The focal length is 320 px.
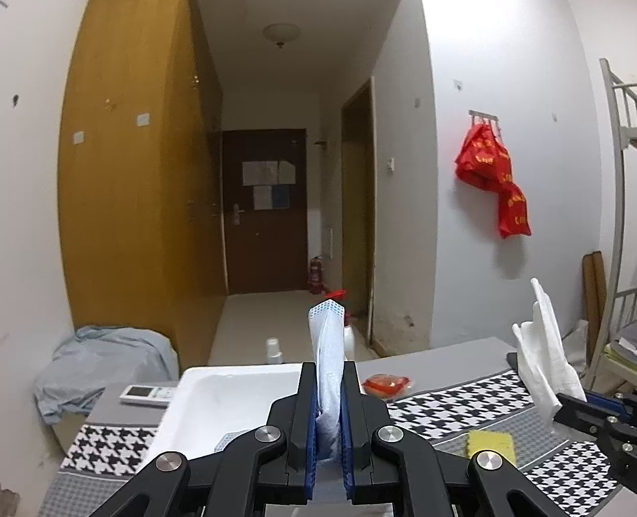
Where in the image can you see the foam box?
[219, 394]

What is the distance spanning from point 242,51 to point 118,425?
10.140ft

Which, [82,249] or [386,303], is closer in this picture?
[82,249]

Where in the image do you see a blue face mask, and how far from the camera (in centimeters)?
[327,358], 11.3 centimeters

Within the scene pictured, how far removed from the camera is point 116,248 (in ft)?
4.242

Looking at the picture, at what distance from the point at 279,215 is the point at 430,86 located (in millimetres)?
2789

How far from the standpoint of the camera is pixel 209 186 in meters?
2.843

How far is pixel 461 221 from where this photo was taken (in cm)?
148.0

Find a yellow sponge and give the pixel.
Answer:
(491, 444)

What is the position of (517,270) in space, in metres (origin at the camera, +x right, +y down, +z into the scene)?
(1.147, 0.045, 1.600)

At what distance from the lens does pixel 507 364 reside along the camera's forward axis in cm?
59.0

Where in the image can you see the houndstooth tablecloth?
(481, 404)

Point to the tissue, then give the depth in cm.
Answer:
[546, 352], 17.6 cm

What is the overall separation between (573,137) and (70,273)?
312.1cm

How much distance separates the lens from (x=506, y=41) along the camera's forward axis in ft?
4.527

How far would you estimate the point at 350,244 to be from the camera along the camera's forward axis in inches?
118.26

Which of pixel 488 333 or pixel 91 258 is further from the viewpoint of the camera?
pixel 488 333

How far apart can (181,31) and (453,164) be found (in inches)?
63.65

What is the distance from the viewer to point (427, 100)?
56.35 inches

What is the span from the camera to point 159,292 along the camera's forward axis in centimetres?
137.0

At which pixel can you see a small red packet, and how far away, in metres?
(387, 386), 0.515 metres

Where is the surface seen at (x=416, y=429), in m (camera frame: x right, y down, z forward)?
(0.150, 0.259, 0.423)

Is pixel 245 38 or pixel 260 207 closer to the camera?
pixel 245 38
